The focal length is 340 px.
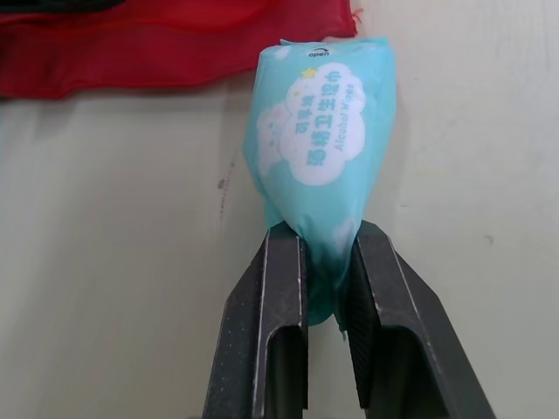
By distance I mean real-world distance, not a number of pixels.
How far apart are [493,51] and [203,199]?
132 mm

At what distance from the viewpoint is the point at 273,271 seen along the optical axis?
0.067m

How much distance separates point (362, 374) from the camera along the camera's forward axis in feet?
0.220

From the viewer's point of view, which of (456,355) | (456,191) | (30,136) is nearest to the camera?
(456,355)

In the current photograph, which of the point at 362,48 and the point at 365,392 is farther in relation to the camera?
the point at 362,48

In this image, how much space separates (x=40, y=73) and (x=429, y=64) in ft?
0.588

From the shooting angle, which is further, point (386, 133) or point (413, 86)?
point (413, 86)

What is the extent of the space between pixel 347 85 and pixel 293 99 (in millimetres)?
15

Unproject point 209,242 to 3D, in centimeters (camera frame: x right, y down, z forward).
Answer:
(-2.6, 1.1, 12.2)

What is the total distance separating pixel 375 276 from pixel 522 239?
0.070 m

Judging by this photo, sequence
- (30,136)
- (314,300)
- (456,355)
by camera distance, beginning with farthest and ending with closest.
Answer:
1. (30,136)
2. (314,300)
3. (456,355)

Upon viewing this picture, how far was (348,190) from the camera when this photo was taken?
3.12 inches

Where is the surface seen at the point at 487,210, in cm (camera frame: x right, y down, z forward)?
(6.7, 0.0, 11.0)

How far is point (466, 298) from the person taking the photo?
10.0 centimetres

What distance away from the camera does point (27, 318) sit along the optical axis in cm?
11.9

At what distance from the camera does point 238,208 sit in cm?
12.7

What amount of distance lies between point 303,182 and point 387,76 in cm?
4.6

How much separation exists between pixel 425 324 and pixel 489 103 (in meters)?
0.105

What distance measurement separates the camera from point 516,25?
0.143m

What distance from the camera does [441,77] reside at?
0.443 feet

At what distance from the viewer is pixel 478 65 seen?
136 millimetres

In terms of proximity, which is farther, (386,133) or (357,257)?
(386,133)

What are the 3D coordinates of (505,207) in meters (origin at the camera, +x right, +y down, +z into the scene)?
(0.073, -0.001, 0.110)
